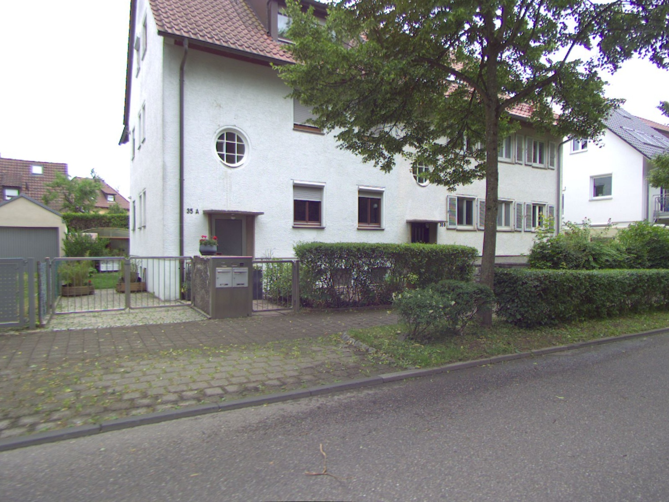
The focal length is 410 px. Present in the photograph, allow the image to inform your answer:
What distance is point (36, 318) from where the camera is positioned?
6.81 m

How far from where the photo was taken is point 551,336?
748 cm

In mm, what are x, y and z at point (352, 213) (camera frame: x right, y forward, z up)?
(569, 13733, 1182)

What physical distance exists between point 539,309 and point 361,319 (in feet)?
11.5

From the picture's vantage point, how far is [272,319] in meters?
8.02

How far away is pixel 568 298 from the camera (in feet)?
28.4

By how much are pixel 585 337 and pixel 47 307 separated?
1021 cm

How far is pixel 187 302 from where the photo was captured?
9.28m

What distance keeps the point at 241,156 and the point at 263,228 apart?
207 centimetres

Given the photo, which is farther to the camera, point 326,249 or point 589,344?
point 326,249

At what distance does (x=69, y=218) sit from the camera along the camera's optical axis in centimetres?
2568

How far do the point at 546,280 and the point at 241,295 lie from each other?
6.04 m

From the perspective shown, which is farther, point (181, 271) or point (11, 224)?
point (11, 224)

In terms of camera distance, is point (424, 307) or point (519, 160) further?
point (519, 160)

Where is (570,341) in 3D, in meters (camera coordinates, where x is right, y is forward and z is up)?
(4.04, 7.30, -1.49)

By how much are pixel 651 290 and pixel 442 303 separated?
28.2 feet

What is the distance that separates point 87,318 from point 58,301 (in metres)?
3.44

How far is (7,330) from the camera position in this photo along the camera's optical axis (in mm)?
6333

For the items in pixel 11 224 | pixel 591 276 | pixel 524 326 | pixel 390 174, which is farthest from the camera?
pixel 11 224

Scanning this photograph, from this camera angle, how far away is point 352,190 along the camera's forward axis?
13.7 m

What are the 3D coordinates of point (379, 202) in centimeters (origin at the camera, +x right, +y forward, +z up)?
(153, 1440, 161)

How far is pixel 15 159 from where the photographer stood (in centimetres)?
3370

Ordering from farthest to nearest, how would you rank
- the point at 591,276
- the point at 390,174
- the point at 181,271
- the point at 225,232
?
the point at 390,174, the point at 225,232, the point at 181,271, the point at 591,276
